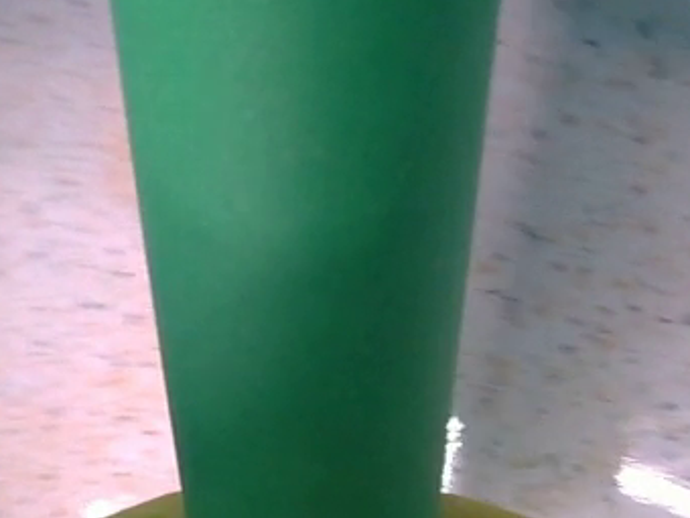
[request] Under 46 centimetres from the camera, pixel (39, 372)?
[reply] yes
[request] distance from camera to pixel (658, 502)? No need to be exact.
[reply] roughly 18 centimetres
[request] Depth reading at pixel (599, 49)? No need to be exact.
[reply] roughly 17 centimetres
